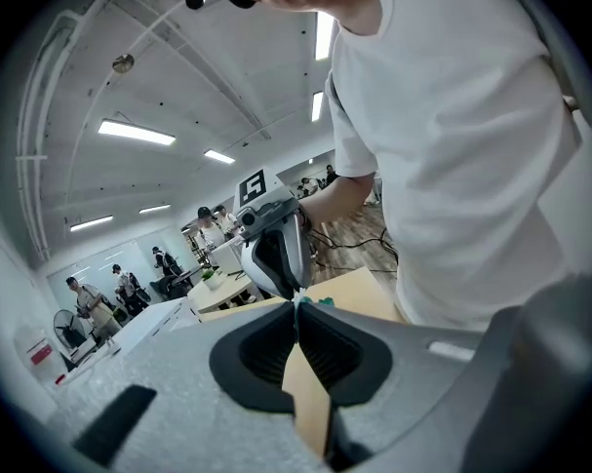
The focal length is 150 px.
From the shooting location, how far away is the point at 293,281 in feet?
0.47

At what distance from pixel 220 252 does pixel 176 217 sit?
18.957 feet

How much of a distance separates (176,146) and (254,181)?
4.63 metres

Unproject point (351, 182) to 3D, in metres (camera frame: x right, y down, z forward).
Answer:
(0.133, -0.128, 0.326)

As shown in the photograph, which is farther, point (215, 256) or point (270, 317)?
point (215, 256)

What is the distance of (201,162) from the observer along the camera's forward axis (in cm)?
426.2

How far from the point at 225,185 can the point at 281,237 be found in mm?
5700

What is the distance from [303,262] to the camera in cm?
14.9

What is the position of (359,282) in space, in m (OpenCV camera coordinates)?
(0.251, 0.183, 0.545)

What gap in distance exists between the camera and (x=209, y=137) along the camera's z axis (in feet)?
10.60

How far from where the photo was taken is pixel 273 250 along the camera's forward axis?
0.21 meters

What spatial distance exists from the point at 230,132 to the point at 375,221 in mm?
4595

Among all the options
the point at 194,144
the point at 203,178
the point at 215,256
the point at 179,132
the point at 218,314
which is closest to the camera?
the point at 218,314

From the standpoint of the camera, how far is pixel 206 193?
4.90 metres

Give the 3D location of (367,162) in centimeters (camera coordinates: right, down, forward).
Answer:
(16.3, -16.9, 29.4)

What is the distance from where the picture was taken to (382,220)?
3.03 m

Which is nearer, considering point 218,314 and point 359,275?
point 359,275

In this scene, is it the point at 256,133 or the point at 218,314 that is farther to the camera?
the point at 256,133

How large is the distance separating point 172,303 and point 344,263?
2.22 meters

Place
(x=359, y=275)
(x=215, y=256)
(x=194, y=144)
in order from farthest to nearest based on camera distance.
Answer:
(x=194, y=144) > (x=215, y=256) > (x=359, y=275)

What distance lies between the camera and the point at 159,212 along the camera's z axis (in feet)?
15.03

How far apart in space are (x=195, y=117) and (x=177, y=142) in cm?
95.5

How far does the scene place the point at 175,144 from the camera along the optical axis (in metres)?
2.74
